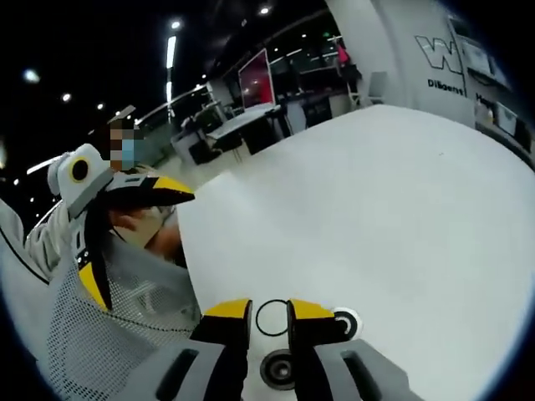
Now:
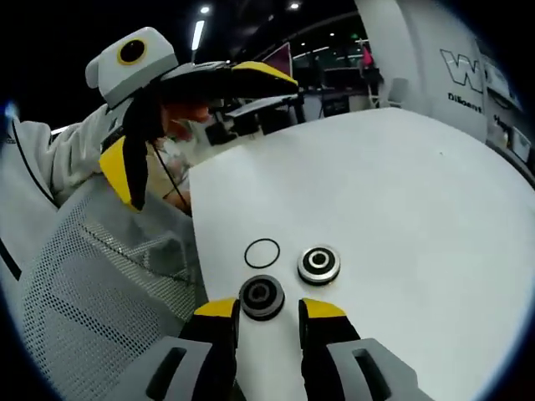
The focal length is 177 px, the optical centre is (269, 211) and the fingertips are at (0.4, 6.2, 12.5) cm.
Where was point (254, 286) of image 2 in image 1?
[274, 363]
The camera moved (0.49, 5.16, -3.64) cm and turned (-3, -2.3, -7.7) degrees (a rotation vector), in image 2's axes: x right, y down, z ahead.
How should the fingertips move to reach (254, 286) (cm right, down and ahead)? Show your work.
Same point in image 1: (274, 363)
Lens distortion: too large to triangulate
Depth by eye ≈ 15.3 cm
Right of the camera ≈ -1.4 cm
Down from the camera ≈ 6.9 cm
From the fingertips = (right, down, depth) - fingertips = (-1.4, 6.9, 15.3) - (0.4, 6.2, 12.5) = (-1.8, 0.7, 2.8) cm
Between the fingers? no
